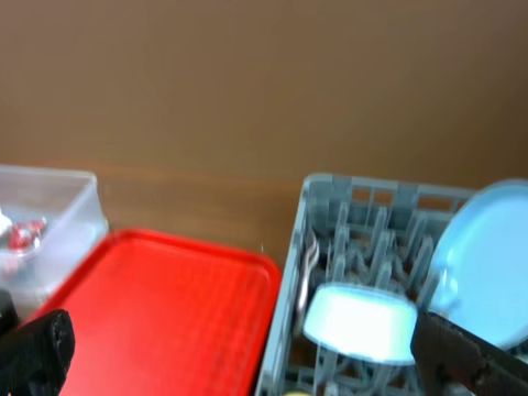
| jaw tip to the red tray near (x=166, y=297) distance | 426 mm |
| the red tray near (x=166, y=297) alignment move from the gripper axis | 108 mm to the left, 261 mm down |
